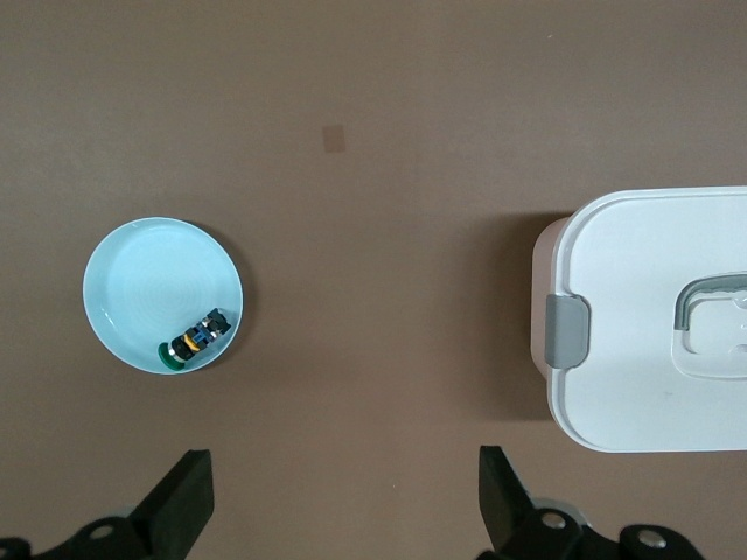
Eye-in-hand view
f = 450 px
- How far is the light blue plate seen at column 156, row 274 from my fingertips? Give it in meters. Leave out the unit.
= 0.449
